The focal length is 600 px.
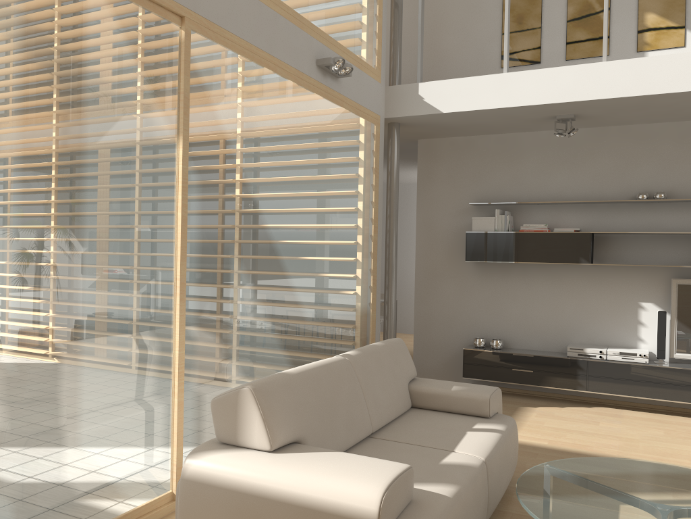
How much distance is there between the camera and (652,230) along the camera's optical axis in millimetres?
5662

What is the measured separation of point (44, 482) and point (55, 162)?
135 cm

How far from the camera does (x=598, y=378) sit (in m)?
5.59

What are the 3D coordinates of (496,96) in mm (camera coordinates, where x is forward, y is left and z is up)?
(5221, -1322, 1422)

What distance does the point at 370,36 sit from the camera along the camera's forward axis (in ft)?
17.6

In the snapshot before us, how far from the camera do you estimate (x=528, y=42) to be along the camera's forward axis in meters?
6.17

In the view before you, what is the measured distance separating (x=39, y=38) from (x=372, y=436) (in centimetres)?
245

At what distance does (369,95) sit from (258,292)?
2.38m

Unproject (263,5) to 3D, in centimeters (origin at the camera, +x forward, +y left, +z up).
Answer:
(385, 53, 163)

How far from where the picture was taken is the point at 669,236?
5602mm

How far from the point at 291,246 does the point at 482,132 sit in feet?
9.68

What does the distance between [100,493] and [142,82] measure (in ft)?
6.51

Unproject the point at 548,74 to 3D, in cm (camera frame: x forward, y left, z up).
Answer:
(503, -171, 155)

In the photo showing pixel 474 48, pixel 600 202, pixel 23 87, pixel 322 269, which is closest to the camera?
pixel 23 87

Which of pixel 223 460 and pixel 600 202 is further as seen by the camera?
pixel 600 202

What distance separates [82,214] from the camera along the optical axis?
2.68 metres

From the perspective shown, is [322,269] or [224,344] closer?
[224,344]

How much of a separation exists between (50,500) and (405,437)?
5.62 feet

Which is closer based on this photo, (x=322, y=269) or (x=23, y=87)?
(x=23, y=87)

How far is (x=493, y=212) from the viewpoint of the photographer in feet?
20.8

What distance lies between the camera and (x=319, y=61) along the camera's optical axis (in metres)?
4.47

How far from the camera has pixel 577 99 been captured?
16.2 feet

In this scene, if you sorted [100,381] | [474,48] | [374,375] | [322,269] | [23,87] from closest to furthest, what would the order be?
[23,87] < [100,381] < [374,375] < [322,269] < [474,48]
